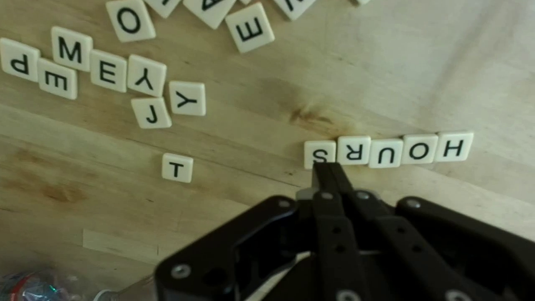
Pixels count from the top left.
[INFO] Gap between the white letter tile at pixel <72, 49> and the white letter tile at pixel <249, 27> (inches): 2.8
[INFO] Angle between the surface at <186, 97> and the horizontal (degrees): 2
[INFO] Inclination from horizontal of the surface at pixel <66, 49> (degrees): 1
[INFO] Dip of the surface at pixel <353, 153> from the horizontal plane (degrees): 3
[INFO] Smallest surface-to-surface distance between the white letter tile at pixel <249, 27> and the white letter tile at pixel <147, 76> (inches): 1.6
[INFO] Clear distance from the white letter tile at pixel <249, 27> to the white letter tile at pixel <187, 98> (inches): 1.1
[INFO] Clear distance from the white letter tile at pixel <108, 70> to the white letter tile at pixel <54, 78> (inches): 0.3
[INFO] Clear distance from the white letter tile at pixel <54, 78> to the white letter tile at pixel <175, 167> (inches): 2.2
